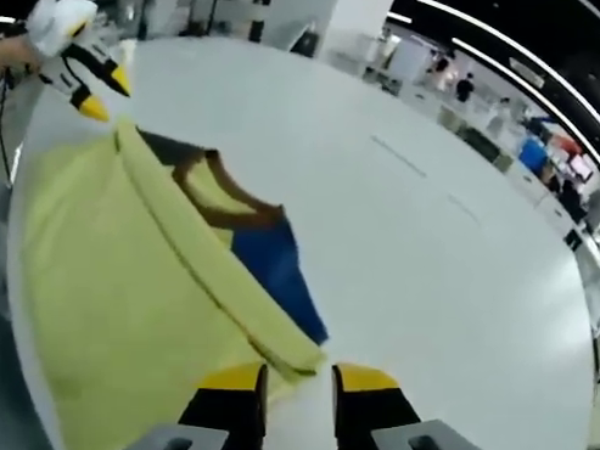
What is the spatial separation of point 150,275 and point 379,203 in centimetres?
25.6

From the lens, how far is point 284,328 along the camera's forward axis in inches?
6.27

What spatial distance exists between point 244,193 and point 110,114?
0.320 meters

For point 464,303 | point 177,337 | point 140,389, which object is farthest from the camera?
point 464,303

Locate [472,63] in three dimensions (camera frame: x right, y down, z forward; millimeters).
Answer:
(4502, -4448, 4697)

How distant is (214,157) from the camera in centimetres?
27.9

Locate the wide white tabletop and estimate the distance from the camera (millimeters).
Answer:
(426, 265), 248 millimeters

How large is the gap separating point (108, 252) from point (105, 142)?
18.7 centimetres

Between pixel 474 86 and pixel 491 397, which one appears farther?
pixel 474 86

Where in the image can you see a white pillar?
[317, 9]

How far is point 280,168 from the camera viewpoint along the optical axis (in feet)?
0.985

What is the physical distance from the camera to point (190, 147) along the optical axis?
28.4cm

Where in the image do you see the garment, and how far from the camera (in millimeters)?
(97,276), 145 millimeters

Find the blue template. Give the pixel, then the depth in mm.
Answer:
(280,279), 188 mm

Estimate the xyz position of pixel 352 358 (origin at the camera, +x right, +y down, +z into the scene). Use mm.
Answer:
(36, 91, 158)

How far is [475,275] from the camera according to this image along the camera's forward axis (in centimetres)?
26.3

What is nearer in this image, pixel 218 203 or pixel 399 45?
pixel 218 203

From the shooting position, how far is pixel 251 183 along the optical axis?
10.49 inches

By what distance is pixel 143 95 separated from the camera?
39.8cm

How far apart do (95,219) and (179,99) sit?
1.065 feet

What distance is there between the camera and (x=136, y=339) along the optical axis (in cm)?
12.6
